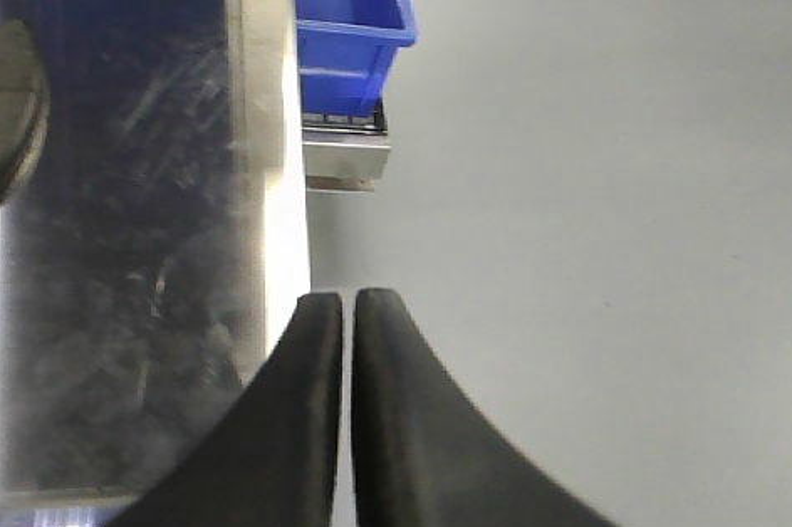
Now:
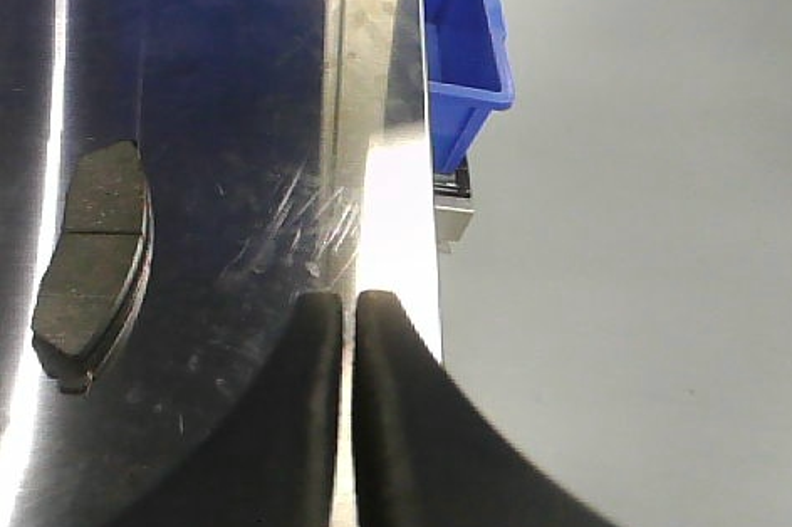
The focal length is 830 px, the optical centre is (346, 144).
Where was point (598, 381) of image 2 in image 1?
[517, 298]
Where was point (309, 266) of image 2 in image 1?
[187, 111]
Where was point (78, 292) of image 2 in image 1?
out of view
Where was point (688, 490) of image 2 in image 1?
[603, 387]
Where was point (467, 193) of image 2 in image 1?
[383, 133]
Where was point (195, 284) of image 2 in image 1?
[86, 130]
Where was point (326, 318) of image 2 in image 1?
on the gripper
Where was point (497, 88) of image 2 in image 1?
[400, 26]
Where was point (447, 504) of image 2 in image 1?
on the gripper
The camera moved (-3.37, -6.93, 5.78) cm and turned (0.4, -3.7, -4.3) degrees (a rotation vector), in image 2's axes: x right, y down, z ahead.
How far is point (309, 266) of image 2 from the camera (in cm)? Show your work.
In image 1: (187, 111)
Lens distortion: small
Corrected for the turn = (187, 111) rotated by (-0.4, 3.7, 4.3) degrees = (245, 107)
Disparity in y = 107 − 266 = -159 px
Pixels from centre = 107 − 144 = -37 px
Depth = (focal length × move down − pixels from centre × move ahead) ÷ disparity = (830 × (-6.93) − (-37) × 5.78) ÷ (-159) = (-5751.9 − (-213.86)) ÷ (-159) = -5538.04 ÷ (-159) = 34.8 cm
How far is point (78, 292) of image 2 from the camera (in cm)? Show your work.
In image 1: out of view, so can't triangulate
Depth by eye ≈ 32.1 cm
